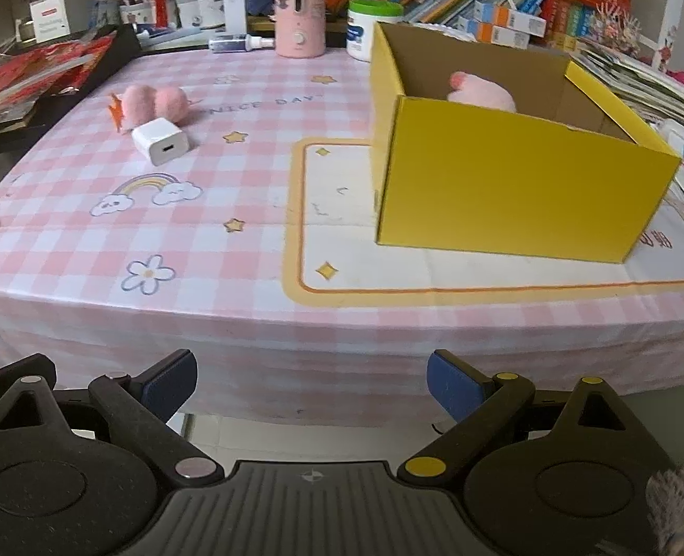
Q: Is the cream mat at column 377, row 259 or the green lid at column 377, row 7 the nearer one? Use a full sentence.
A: Of the cream mat at column 377, row 259 and the green lid at column 377, row 7, the shallower in depth is the cream mat.
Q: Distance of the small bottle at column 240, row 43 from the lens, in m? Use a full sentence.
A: In this image, the depth of the small bottle at column 240, row 43 is roughly 0.592m.
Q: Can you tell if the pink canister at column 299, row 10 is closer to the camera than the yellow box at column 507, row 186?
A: nope
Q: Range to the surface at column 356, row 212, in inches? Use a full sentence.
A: Seen from the camera, the surface at column 356, row 212 lies at a depth of 12.6in.
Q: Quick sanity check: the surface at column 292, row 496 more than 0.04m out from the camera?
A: yep
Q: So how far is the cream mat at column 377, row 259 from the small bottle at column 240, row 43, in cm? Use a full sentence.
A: The real-world distance between the cream mat at column 377, row 259 and the small bottle at column 240, row 43 is approximately 54.5cm.
